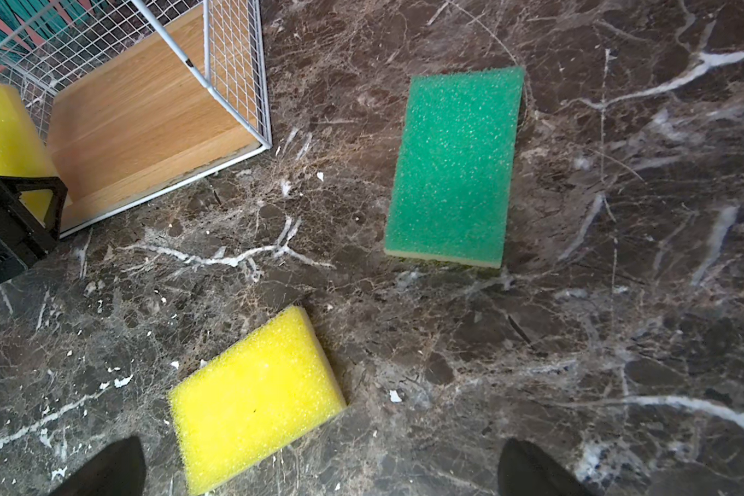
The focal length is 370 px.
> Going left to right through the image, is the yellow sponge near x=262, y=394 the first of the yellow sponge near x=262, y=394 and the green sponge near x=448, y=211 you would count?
Yes
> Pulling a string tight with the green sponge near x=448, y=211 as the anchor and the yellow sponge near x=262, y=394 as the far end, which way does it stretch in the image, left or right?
Left
